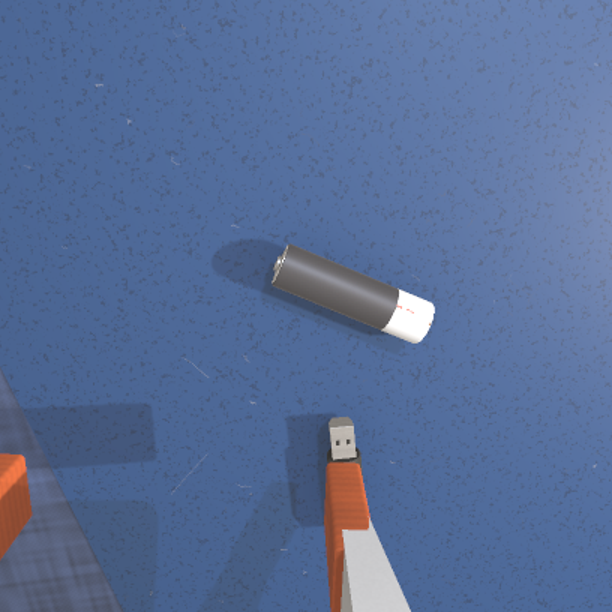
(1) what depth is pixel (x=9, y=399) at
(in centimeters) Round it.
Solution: 18
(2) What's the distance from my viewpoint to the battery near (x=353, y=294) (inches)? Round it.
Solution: 6
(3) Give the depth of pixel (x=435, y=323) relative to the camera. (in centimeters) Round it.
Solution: 18
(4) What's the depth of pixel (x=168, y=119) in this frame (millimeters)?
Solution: 160
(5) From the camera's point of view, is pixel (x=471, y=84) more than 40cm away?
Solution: No.
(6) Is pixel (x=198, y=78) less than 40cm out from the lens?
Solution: Yes.
